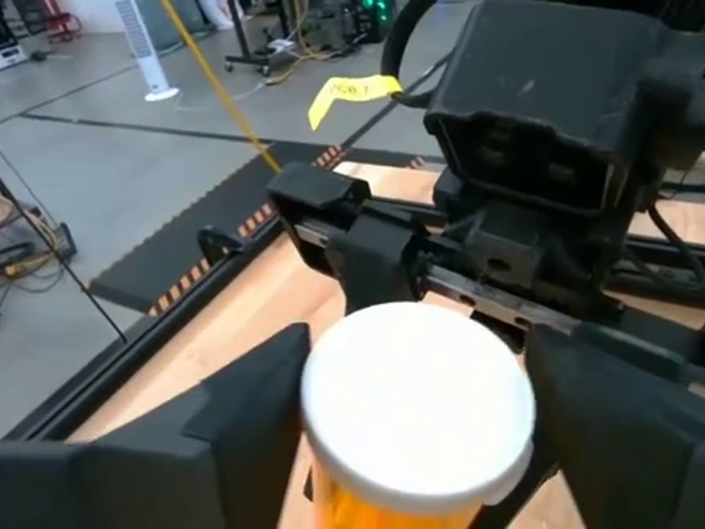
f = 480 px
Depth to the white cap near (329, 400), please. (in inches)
3.4 in
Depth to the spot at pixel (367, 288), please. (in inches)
6.1 in
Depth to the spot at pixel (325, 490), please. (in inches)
3.6 in
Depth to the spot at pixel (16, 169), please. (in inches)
132.2 in
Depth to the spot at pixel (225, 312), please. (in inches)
20.5 in
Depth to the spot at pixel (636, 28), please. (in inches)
3.9 in
